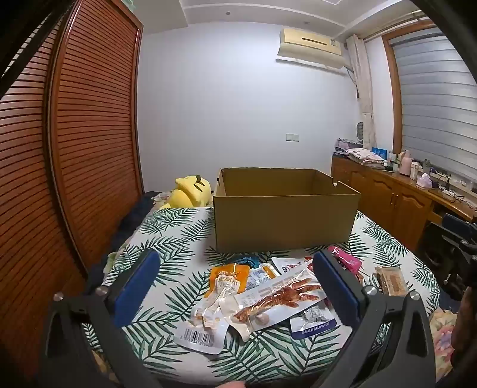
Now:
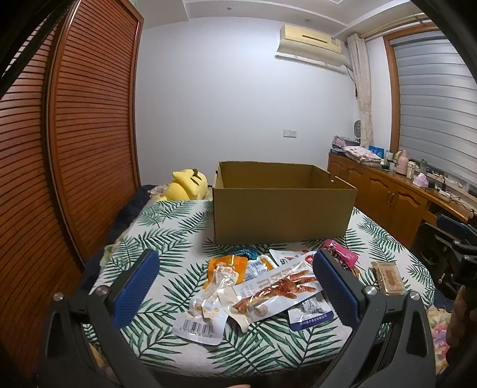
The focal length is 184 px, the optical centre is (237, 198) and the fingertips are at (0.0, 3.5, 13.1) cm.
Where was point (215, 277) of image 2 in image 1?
[216, 286]
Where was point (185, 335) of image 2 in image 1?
[186, 343]
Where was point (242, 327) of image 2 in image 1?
[243, 336]
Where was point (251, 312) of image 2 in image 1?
[252, 321]
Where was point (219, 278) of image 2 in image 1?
[221, 287]
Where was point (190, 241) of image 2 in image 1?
[193, 250]
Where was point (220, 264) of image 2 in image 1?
[221, 273]
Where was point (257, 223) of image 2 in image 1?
[259, 231]
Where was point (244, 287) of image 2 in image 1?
[245, 296]
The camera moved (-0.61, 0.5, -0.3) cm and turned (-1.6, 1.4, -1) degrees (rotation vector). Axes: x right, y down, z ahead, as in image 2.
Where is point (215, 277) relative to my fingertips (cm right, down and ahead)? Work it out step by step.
In image 1: (216, 286)
Lens distortion: small
With the camera's turn undone = (216, 286) rotated by (1.6, -1.4, 1) degrees = (210, 280)
Shift in x = 210 - 215 = -5 px, too small to triangulate
Estimated depth: about 26.4 cm
Right of the camera: about -3.4 cm
Down from the camera: about 12.2 cm
From the fingertips = (right, down, depth) - fingertips = (-3.4, 12.2, 26.4) - (0.0, 3.5, 13.1) = (-3.4, 8.7, 13.3) cm
If I closed now, would that point be between the fingertips? no
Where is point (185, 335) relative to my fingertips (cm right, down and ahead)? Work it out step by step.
In image 1: (186, 343)
Lens distortion: too large to triangulate
Estimated depth: about 17.2 cm
Right of the camera: about -6.3 cm
Down from the camera: about 16.6 cm
From the fingertips = (right, down, depth) - fingertips = (-6.3, 16.6, 17.2) - (0.0, 3.5, 13.1) = (-6.3, 13.1, 4.1) cm
If I closed now, would that point be between the fingertips? no
